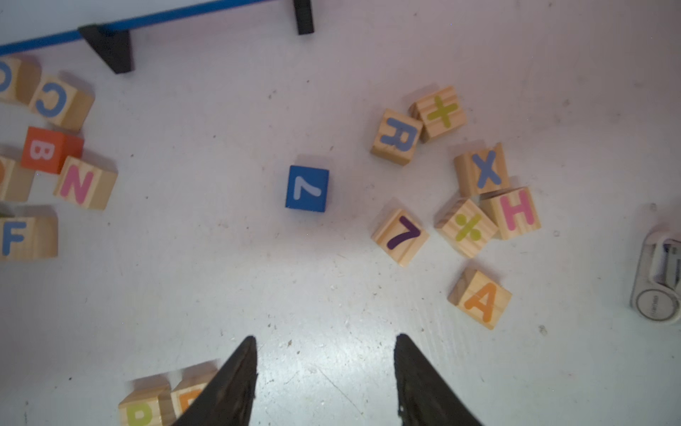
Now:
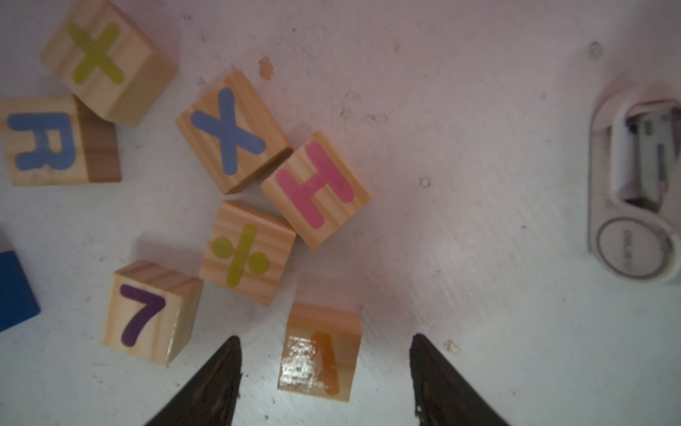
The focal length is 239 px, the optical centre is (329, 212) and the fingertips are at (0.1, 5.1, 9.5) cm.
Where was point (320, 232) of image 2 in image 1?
[511, 233]
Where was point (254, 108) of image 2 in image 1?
[501, 164]
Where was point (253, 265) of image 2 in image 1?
[472, 234]
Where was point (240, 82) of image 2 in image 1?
[499, 150]
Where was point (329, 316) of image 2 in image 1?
[497, 278]
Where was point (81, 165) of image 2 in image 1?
[411, 153]
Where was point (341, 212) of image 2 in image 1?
[524, 227]
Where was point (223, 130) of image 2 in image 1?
[484, 167]
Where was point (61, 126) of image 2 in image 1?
[411, 132]
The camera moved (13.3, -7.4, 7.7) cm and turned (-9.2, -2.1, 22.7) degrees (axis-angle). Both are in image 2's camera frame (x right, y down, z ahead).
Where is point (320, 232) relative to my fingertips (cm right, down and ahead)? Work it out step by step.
Match in image 1: (511, 233)
Lens distortion: small
With the camera's turn undone = (511, 233) rotated by (9.2, 2.1, -22.7) degrees = (516, 118)
Disparity in x = 516 - 320 = 196 px
Pixels from centre = 516 - 329 = 187 px
Depth = (focal length × move right - pixels from centre × move ahead) / disparity = (239 × 13.3 - 187 × 7.7) / 196 = (3178.7 - 1439.9) / 196 = 1738.8 / 196 = 8.9 cm
Right of the camera = (x - centre x) × depth / focal length = (320 - 329) × 8.9 / 239 = -0.3 cm
Down from the camera = (y - centre y) × depth / focal length = (232 - 212) × 8.9 / 239 = 0.7 cm
Offset = (right, down, depth) - fingertips = (-0.3, 0.7, 8.9) - (0.1, 5.1, 9.5) = (-0.4, -4.4, -0.6) cm
If I closed now, would that point be between the fingertips? no
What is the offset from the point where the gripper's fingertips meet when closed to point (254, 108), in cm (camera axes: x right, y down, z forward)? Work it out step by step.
Match in image 1: (501, 164)
Lens distortion: small
With the camera's turn undone = (501, 164) rotated by (9.2, 2.1, -22.7) degrees = (484, 49)
Disparity in x = 484 - 254 = 230 px
Pixels from centre = 484 - 329 = 155 px
Depth = (focal length × move right - pixels from centre × move ahead) / disparity = (239 × 13.3 - 155 × 7.7) / 230 = (3178.7 - 1193.5) / 230 = 1985.2 / 230 = 8.6 cm
Right of the camera ≈ -2.7 cm
Down from the camera ≈ -3.5 cm
Offset = (right, down, depth) - fingertips = (-2.7, -3.5, 8.6) - (0.1, 5.1, 9.5) = (-2.8, -8.6, -0.9) cm
If I closed now, would that point be between the fingertips? no
